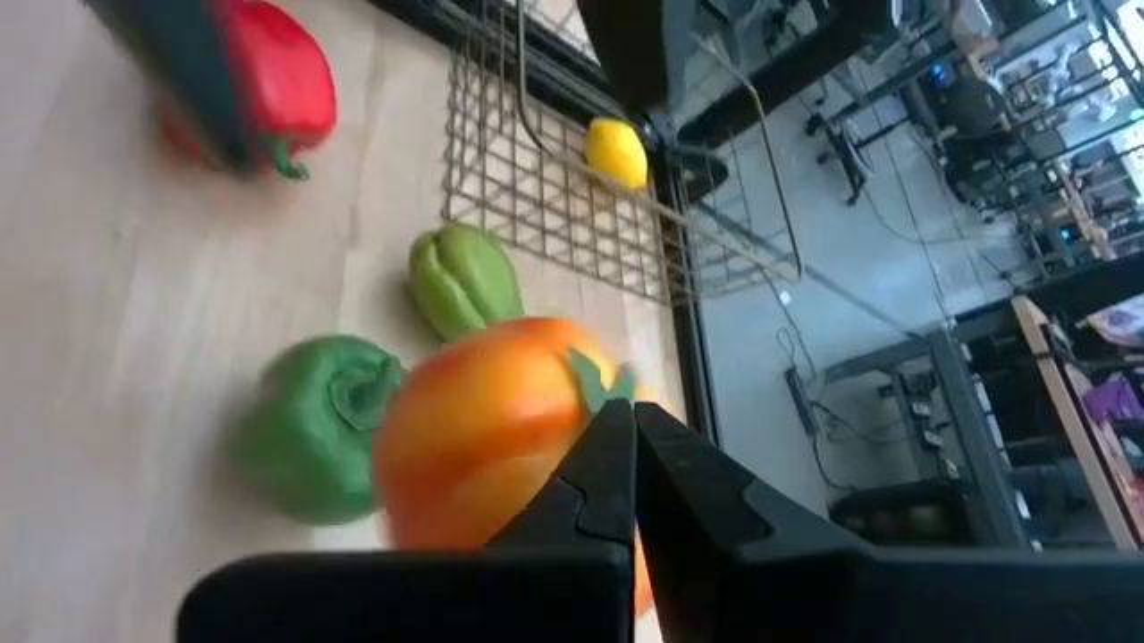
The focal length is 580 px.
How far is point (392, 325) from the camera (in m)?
0.344
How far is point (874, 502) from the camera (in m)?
2.237
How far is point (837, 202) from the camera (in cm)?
379.4
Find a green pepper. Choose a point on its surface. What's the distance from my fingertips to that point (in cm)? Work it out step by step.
Where the fingertips would meet: at (633, 423), depth ≈ 10.9 cm
Green pepper: at (331, 381), depth ≈ 23.1 cm
Ahead = object depth − fingertip depth = 23.1 − 10.9 = 12.2 cm
Right of the fingertips ≈ -10.9 cm
Down from the fingertips ≈ 0.4 cm
Distance = √(ahead² + right² + down²) = √(12.2² + (-10.9)² + 0.4²) = 16.4 cm
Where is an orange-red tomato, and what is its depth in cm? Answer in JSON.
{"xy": [487, 417], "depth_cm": 10.9}
